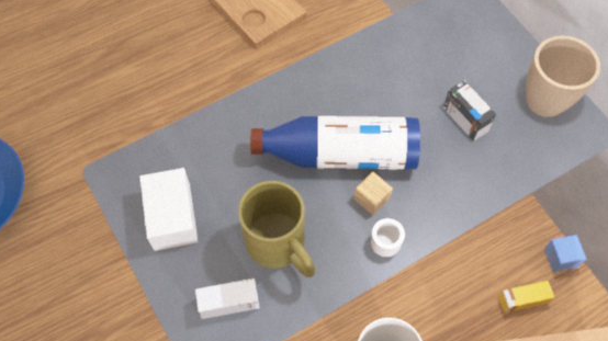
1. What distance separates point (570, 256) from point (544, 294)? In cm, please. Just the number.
5.0
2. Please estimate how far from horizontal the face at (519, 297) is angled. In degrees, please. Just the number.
1
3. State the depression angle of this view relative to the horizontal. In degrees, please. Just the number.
63
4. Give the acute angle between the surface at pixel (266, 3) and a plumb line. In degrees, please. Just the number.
90
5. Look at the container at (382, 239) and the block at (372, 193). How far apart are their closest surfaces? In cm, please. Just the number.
1.8
